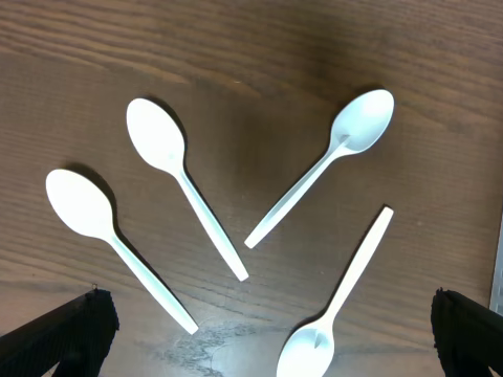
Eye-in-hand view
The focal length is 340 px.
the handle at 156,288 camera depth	0.27 m.
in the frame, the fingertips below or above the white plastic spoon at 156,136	Below.
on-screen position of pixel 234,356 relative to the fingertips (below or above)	Below.
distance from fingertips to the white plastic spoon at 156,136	0.21 m.
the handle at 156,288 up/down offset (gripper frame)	Down 0.12 m.
